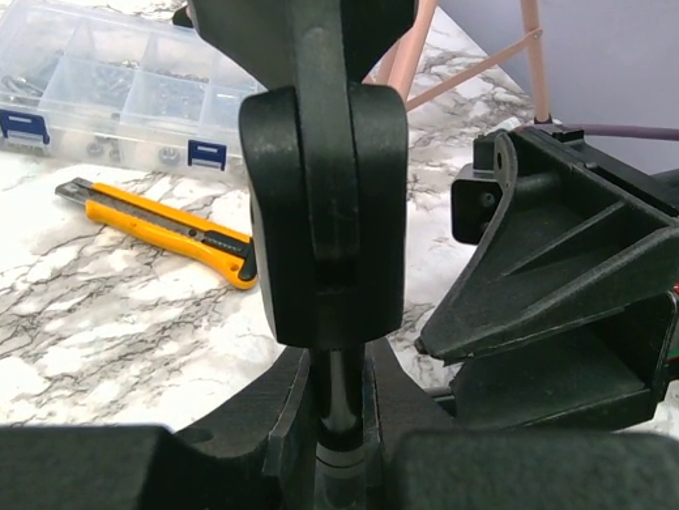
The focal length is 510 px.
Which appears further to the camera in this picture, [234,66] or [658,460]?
[234,66]

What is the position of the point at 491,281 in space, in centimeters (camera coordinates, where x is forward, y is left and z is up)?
(15.7, -4.7, -0.8)

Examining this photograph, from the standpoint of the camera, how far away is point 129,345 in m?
0.309

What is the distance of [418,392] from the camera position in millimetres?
94

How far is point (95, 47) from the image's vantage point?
0.414 m

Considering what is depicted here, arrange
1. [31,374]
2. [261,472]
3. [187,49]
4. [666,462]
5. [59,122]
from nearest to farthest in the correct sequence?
[666,462]
[261,472]
[31,374]
[59,122]
[187,49]

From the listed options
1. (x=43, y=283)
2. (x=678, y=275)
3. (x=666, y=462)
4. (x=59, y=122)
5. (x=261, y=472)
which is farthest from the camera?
(x=59, y=122)

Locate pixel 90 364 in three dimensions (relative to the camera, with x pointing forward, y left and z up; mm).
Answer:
(296, 142, -63)

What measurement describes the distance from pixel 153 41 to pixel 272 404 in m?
0.419

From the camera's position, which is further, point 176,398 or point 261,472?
point 176,398

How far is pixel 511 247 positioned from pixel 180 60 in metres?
0.357

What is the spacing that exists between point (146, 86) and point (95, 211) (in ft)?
0.349

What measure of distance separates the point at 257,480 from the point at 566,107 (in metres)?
0.647

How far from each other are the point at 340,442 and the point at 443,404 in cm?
7.1

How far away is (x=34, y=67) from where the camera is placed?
0.376 meters

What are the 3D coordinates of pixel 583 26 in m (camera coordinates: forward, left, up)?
(0.562, -0.272, 0.254)

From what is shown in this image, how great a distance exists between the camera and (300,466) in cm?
9.4

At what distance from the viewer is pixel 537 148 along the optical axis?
0.196 metres

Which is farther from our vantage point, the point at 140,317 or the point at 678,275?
the point at 140,317

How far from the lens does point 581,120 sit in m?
0.591

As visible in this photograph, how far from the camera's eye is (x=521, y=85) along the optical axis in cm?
62.8

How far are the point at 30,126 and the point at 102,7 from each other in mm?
222

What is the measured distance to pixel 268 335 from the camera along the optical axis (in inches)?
13.13
